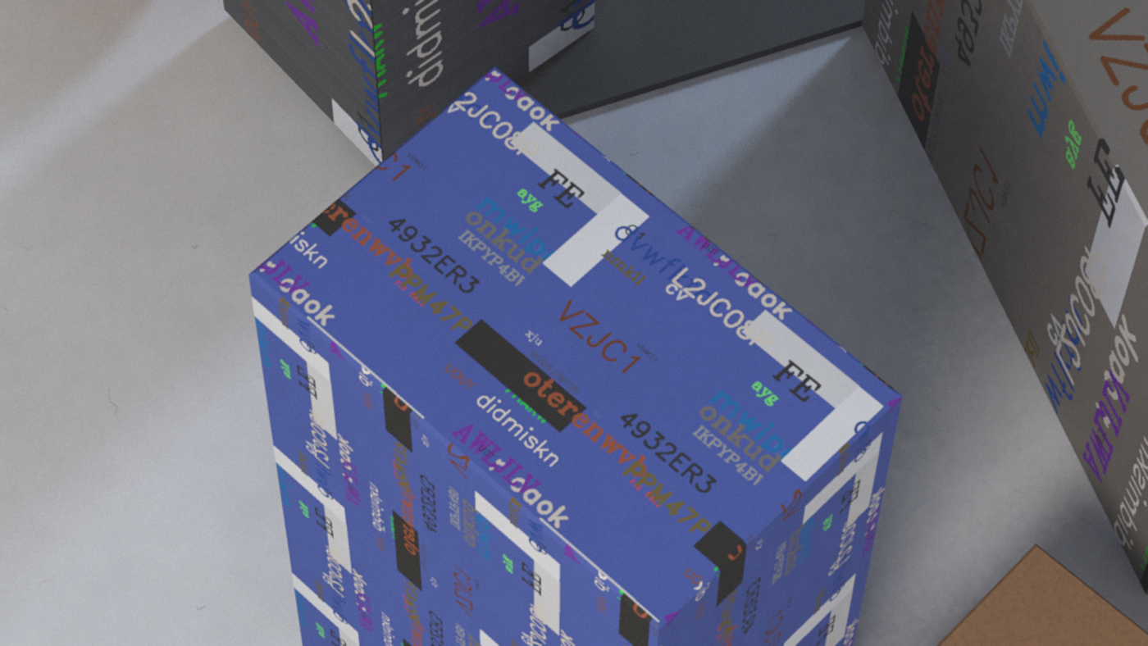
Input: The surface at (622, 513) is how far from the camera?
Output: Roughly 58.8 centimeters
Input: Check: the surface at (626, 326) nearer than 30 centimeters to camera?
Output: Nope
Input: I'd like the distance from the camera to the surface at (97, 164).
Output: Roughly 83.5 centimeters
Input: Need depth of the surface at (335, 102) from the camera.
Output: Roughly 82.7 centimeters
